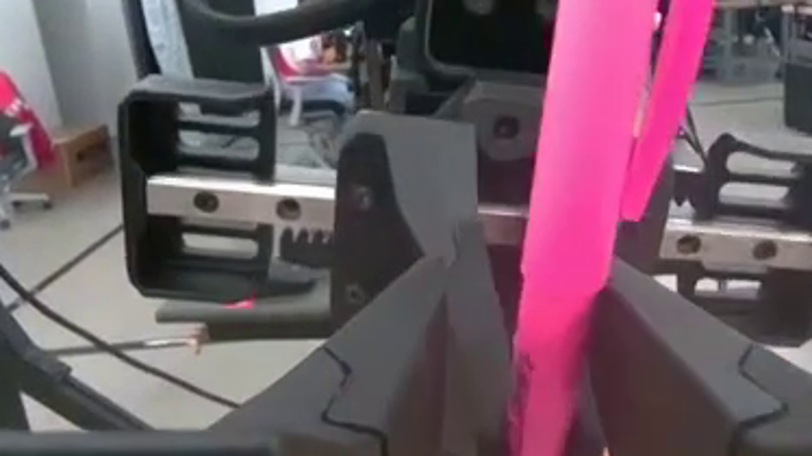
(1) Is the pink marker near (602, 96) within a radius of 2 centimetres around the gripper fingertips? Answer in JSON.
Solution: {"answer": false}
